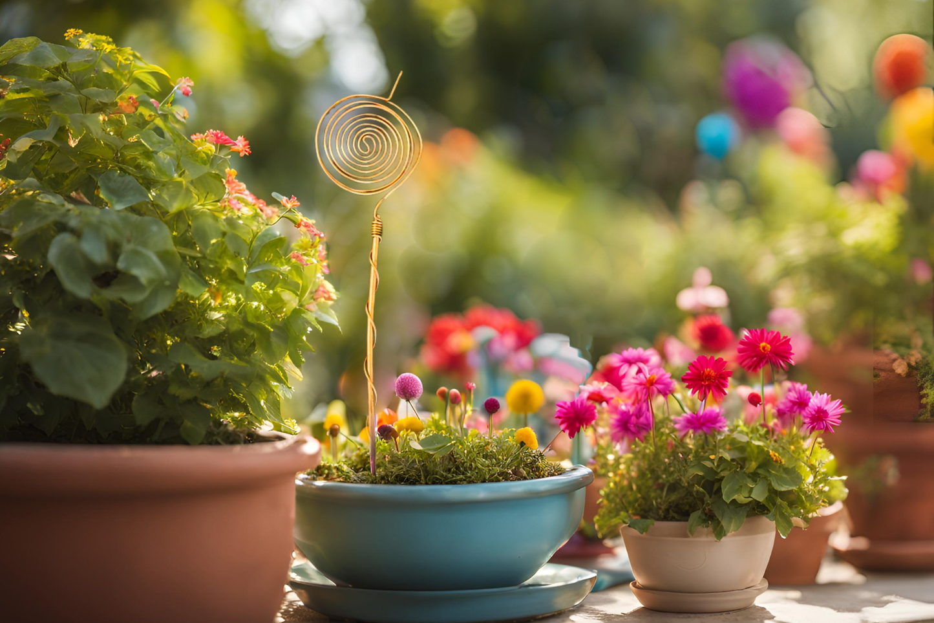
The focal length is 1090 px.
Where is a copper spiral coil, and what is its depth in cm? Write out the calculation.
Pixel: (368, 167)
Endpoints: (365, 98), (373, 471)
Apparent size = √((373 - 365)² + (471 - 98)²) = 373 px
True size ≈ 32.9 cm
Depth = focal length × true size / apparent size = 1090 × 32.9 / 373 = 96.1 cm
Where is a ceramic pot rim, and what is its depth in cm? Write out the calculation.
Pixel: (444, 490)
Endpoints: (298, 493), (592, 479)
Apparent size = √((592 - 298)² + (493 - 479)²) = 294 px
True size ≈ 23.0 cm
Depth = focal length × true size / apparent size = 1090 × 23.0 / 294 = 85.3 cm
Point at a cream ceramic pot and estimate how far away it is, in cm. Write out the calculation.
Pixel: (700, 556)
Endpoints: (631, 559), (770, 554)
Apparent size = √((770 - 631)² + (559 - 554)²) = 139 px
True size ≈ 11.8 cm
Depth = focal length × true size / apparent size = 1090 × 11.8 / 139 = 92.5 cm
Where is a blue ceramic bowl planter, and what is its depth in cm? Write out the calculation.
Pixel: (437, 530)
Endpoints: (294, 535), (577, 524)
Apparent size = √((577 - 294)² + (535 - 524)²) = 283 px
True size ≈ 22.3 cm
Depth = focal length × true size / apparent size = 1090 × 22.3 / 283 = 85.9 cm
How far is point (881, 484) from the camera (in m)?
1.163
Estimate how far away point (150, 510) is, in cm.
73.6
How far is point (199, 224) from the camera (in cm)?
80.0
